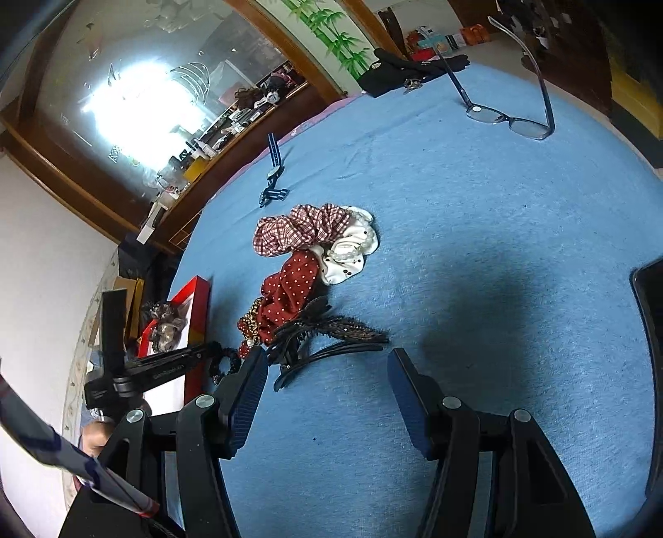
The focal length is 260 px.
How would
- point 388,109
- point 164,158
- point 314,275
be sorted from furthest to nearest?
point 164,158 > point 388,109 > point 314,275

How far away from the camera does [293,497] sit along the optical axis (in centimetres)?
15.6

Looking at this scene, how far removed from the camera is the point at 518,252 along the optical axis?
0.149 meters

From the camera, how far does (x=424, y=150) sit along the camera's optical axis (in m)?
0.265

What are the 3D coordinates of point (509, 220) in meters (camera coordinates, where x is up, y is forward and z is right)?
(0.053, 0.163, 0.148)

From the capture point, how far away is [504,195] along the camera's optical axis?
0.174m

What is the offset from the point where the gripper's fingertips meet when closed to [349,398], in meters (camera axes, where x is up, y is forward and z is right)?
(-0.049, 0.050, 0.016)

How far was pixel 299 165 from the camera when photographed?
454mm

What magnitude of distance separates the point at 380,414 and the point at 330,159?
38.3 centimetres

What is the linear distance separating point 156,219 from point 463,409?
4.490 feet

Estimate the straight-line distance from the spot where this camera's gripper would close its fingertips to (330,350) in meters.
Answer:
0.077

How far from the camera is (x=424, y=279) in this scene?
191 mm

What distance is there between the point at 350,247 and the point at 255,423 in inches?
7.63

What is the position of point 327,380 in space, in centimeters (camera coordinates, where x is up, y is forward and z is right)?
(-7.8, 19.9, 0.1)

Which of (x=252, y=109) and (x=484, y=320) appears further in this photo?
(x=252, y=109)

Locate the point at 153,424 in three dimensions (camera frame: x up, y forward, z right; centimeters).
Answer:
(-4.7, 6.2, -5.9)

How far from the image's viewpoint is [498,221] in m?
0.169

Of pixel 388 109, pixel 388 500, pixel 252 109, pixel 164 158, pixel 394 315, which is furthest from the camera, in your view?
pixel 164 158

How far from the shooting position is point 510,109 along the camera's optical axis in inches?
8.03

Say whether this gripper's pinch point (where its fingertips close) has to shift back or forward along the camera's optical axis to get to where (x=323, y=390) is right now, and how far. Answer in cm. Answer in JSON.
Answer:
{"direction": "forward", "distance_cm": 6.7}

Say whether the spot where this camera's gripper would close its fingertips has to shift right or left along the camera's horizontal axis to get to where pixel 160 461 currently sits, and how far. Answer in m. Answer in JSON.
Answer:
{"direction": "left", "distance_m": 0.056}

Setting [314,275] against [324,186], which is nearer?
[314,275]

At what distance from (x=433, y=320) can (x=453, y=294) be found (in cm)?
2.5

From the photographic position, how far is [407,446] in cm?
13.6

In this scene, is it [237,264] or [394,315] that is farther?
[237,264]

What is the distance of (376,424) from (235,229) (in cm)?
44.3

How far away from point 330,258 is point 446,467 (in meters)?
0.201
